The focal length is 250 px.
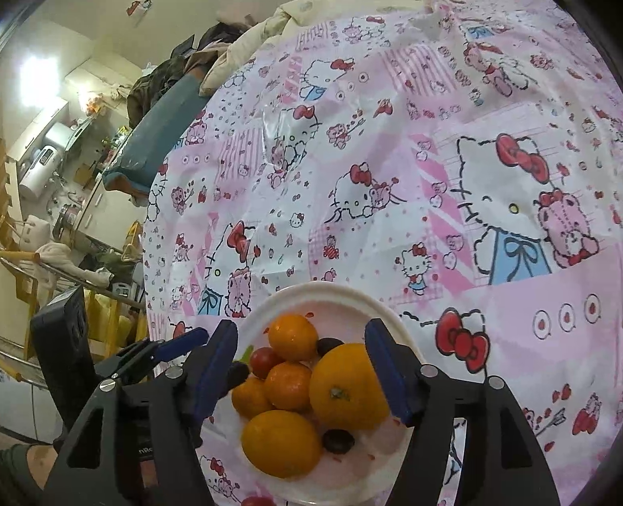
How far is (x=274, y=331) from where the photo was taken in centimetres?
19.5

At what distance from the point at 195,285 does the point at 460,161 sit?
0.353 meters

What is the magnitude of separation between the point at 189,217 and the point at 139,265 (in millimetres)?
1757

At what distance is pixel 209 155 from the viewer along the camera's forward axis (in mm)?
411

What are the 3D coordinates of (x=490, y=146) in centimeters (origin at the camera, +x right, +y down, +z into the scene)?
(15.8, -9.5, 16.0)

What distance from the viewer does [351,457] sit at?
0.143 meters

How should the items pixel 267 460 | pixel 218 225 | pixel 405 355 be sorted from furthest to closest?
pixel 218 225 > pixel 267 460 > pixel 405 355

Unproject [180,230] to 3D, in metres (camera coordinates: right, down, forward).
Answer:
(-0.232, -0.042, 0.393)

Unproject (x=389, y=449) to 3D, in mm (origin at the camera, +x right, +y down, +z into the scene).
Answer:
(58, 139, 128)

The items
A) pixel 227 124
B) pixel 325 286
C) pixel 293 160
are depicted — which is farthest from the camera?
pixel 227 124

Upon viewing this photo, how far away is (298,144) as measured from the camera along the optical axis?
310 millimetres

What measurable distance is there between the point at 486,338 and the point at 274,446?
6.27 inches

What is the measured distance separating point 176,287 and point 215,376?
0.308 meters

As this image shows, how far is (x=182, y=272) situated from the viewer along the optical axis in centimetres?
34.7

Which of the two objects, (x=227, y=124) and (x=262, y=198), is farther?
(x=227, y=124)

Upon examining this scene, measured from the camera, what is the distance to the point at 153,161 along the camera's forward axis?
405mm

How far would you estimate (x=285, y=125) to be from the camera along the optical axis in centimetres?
32.8

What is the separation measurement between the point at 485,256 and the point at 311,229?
0.155 metres

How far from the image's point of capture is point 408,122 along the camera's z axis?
8.72 inches

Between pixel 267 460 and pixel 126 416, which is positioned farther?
pixel 267 460

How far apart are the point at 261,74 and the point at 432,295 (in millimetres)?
560

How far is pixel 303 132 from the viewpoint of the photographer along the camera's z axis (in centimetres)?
30.6
